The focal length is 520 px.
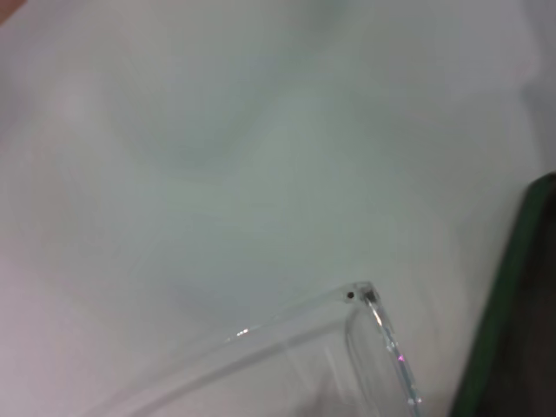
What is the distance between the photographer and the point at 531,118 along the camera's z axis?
30.8 cm

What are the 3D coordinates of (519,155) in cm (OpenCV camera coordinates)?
(13.3, -3.1, 29.9)

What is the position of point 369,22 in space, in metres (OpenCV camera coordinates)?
(0.048, -0.104, 0.293)

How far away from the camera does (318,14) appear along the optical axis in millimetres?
285

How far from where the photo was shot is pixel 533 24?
12.90 inches

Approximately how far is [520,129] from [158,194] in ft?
0.680

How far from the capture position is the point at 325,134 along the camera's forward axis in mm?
268

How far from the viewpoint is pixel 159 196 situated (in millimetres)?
237

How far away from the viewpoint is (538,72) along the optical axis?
319mm

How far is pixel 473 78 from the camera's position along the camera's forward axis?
304 mm

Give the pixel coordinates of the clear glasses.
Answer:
[360, 296]

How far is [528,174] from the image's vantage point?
29.8cm
